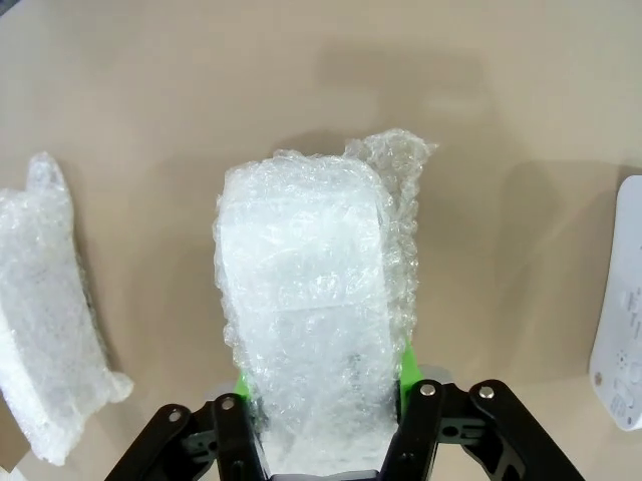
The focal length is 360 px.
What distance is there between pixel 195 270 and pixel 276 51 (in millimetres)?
124

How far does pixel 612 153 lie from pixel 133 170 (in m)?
0.265

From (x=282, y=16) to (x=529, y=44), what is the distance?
0.401ft

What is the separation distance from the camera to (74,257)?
193 mm

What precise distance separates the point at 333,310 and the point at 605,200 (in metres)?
0.167

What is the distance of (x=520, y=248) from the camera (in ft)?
0.562

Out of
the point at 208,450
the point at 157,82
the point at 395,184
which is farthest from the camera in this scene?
the point at 157,82

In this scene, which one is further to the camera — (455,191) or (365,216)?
(455,191)

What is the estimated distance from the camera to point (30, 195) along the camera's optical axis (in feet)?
0.505

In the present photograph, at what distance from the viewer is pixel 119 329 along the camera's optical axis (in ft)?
0.710

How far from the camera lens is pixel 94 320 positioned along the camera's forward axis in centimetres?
21.5

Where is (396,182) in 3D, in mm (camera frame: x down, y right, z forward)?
(-26, 30, 146)

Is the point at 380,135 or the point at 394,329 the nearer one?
the point at 394,329

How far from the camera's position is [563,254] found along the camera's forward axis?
16.9 cm

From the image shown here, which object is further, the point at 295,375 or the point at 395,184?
the point at 395,184

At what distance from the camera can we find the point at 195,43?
0.518 ft

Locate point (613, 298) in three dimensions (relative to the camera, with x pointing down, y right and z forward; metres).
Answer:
(0.030, 0.168, 0.163)

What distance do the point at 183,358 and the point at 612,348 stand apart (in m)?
0.265

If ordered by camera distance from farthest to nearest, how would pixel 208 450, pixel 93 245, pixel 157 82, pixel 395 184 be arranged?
pixel 93 245 > pixel 157 82 > pixel 395 184 > pixel 208 450

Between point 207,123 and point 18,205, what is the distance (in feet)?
0.378

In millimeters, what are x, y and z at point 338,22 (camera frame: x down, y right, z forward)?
(-105, 7, 149)

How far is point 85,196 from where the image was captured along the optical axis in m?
0.190

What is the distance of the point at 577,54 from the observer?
0.136 metres
